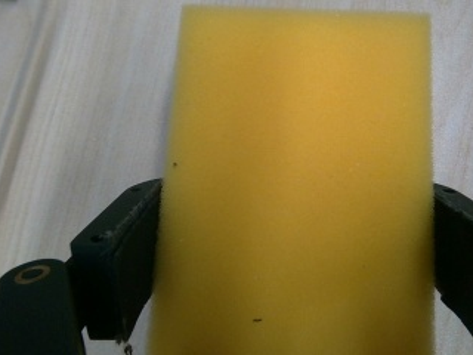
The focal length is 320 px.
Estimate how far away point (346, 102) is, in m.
0.077
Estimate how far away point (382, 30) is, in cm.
8.0
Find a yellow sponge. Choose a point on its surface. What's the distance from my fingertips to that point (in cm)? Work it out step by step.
Where the fingertips would meet: pixel (286, 199), depth ≈ 11.4 cm
Yellow sponge: pixel (294, 252), depth ≈ 7.3 cm
Forward = object depth − fingertip depth = 7.3 − 11.4 = -4.1 cm
Right of the fingertips ≈ -0.1 cm
Down from the fingertips ≈ 1.0 cm
Total distance = √(forward² + right² + down²) = √((-4.1)² + (-0.1)² + 1.0²) = 4.2 cm
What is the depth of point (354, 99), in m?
0.077
